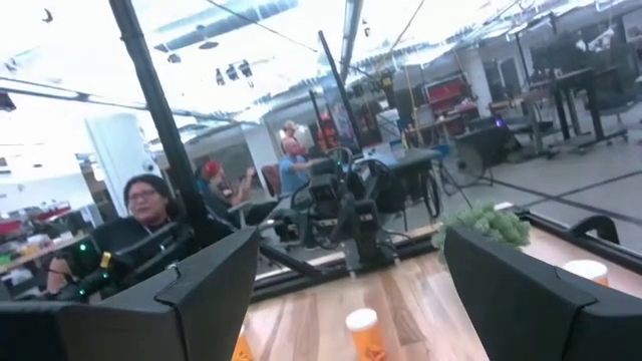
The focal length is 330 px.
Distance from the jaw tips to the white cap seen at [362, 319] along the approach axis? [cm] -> Roughly 27.0 cm ahead of the tips.
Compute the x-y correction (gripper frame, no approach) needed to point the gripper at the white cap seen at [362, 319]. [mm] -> Shift 46 mm right and 290 mm down.
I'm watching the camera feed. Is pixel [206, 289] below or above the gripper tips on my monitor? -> Pixel [206, 289] appears below the gripper tips in the picture.
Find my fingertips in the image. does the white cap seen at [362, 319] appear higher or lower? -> The white cap seen at [362, 319] is lower in the image.
